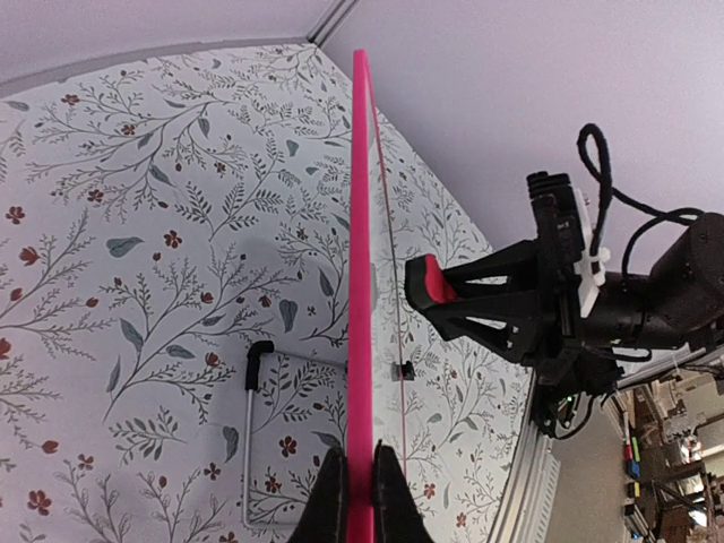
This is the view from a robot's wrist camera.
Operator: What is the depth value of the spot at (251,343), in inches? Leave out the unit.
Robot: 12.4
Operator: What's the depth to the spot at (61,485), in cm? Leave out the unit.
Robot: 16.9
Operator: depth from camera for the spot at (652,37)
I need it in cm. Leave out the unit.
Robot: 42.3
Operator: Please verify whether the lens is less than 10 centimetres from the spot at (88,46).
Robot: Nope
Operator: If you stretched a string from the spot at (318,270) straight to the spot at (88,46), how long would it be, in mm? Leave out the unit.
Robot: 376
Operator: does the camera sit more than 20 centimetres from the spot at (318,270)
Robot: Yep
